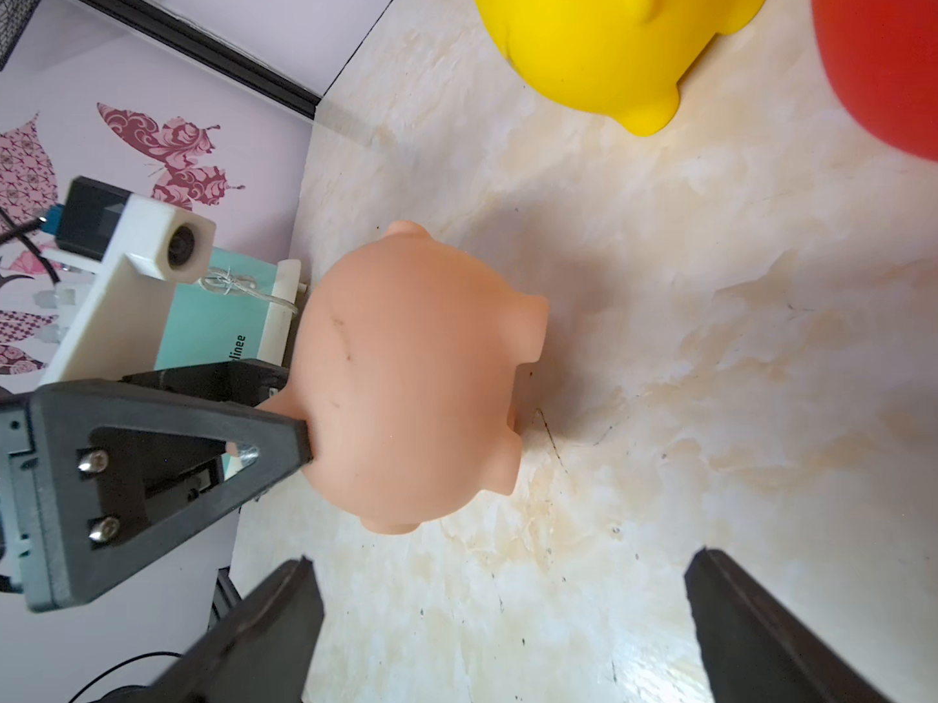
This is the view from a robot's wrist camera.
Operator: Aligning with the piggy bank at x=599, y=30. Lateral correction? Vertical correction, in cm? No need to be exact. Number only. Count right and up as positive.
Robot: +3, +11
Operator: Along the gripper's pointing direction, would the piggy bank at x=599, y=30 lie beyond a 10cm advance? (Y/N)
Robot: Y
